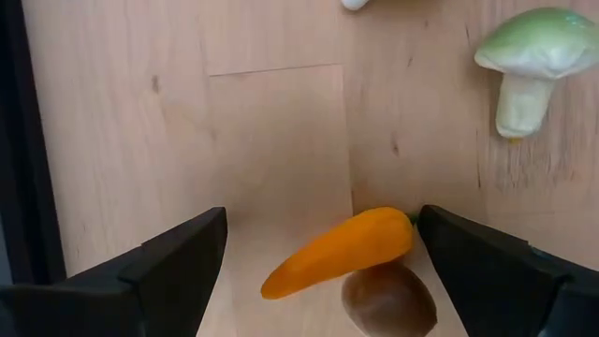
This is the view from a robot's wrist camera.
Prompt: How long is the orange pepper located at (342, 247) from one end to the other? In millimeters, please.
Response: 46 mm

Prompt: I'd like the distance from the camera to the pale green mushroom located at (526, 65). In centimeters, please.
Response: 8 cm

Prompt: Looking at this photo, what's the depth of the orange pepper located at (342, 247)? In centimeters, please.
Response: 9 cm

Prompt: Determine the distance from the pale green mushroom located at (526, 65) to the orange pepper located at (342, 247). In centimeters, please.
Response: 7 cm

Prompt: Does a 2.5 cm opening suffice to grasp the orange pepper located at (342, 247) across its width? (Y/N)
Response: Y

